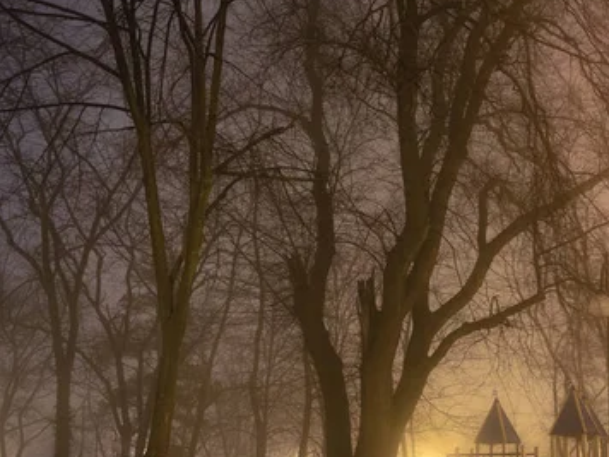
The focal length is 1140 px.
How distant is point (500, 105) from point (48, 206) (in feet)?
57.3

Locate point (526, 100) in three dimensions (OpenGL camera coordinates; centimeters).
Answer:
(215, 125, -1092)

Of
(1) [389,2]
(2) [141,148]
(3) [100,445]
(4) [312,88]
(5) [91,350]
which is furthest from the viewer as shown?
(3) [100,445]

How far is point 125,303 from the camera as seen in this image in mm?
35367

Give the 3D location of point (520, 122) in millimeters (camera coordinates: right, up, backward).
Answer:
(2210, 1086, -11512)

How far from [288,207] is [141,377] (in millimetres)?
20069

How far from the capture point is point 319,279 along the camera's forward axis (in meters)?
16.3

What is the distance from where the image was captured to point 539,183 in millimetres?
11094

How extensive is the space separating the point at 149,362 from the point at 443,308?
90.2ft

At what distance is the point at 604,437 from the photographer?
1330 inches

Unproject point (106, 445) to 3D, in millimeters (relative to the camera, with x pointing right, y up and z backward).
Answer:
(-11910, -13133, -69399)

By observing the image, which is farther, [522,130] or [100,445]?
[100,445]

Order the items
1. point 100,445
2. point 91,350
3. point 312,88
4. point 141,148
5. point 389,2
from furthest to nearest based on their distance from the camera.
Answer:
point 100,445 → point 91,350 → point 312,88 → point 141,148 → point 389,2

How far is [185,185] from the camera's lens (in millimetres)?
17020

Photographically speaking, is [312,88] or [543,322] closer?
[543,322]

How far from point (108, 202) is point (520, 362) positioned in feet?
45.3

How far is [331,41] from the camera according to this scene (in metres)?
10.8

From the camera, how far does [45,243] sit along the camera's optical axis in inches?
1075

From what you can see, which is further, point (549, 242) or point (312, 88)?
point (312, 88)

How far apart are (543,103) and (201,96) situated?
3.92m

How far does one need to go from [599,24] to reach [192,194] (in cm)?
505

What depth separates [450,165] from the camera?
1365 centimetres

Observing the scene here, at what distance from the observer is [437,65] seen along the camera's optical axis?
1069cm
